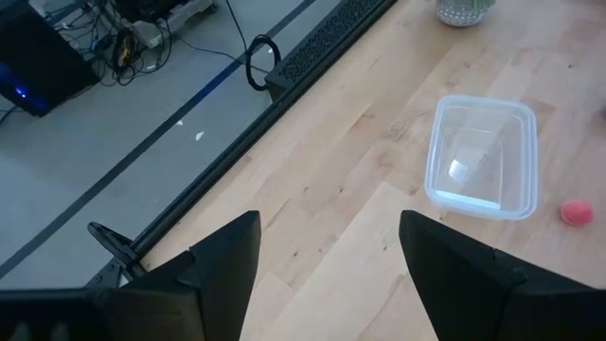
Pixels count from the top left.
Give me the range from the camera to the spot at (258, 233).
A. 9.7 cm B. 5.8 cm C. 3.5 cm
A. 9.7 cm
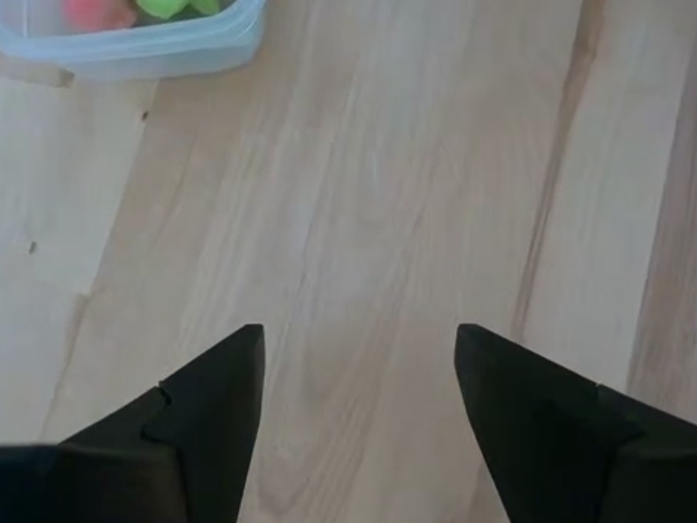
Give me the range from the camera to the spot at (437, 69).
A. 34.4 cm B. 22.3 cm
B. 22.3 cm
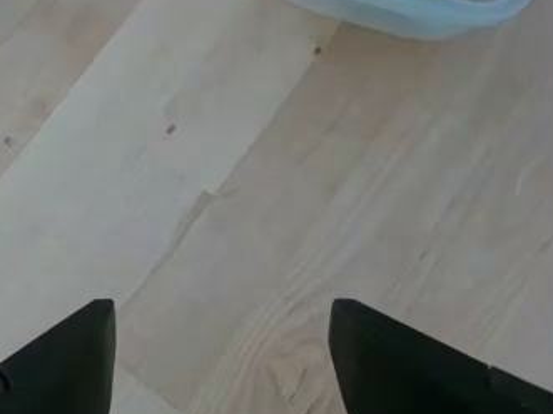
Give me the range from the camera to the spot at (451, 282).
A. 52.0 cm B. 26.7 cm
B. 26.7 cm
